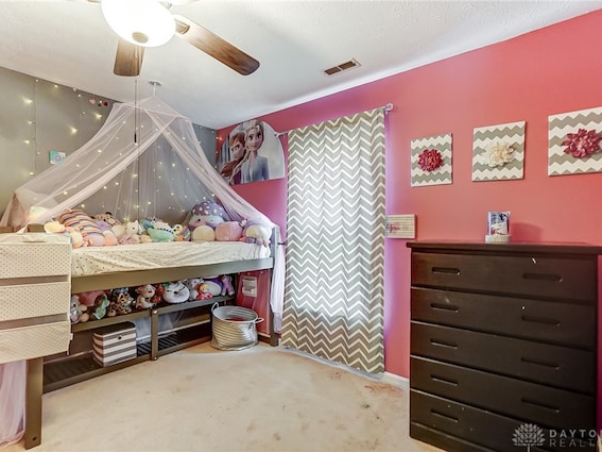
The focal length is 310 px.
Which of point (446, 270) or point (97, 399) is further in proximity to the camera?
point (97, 399)

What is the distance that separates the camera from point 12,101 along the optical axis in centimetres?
241

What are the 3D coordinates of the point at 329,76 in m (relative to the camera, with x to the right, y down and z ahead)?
(0.24, -1.25, 2.57)

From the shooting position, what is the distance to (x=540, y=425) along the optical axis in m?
1.52

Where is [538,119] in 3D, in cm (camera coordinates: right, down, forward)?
(148, -66, 197)

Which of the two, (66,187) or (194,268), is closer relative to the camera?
(66,187)

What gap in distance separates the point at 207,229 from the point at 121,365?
4.67 feet

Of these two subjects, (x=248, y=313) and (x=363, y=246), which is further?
(x=248, y=313)

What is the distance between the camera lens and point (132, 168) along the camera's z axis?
305 cm

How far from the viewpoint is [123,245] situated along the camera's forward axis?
2.55m

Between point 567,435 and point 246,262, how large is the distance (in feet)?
8.29

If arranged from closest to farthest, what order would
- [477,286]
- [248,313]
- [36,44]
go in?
[477,286] → [36,44] → [248,313]

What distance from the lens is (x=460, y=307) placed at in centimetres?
174

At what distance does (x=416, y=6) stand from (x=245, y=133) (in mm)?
2243

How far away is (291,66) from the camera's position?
2397mm

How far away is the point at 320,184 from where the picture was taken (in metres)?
2.91

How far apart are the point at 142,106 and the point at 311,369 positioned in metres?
2.62

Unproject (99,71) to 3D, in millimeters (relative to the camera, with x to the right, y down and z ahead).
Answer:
(-1640, -1249, 2440)

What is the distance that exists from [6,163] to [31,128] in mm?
353

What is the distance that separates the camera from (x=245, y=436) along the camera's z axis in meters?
1.80

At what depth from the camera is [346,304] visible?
8.86ft

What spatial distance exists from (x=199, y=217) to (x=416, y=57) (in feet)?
8.14

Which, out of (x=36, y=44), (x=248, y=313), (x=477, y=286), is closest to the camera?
(x=477, y=286)
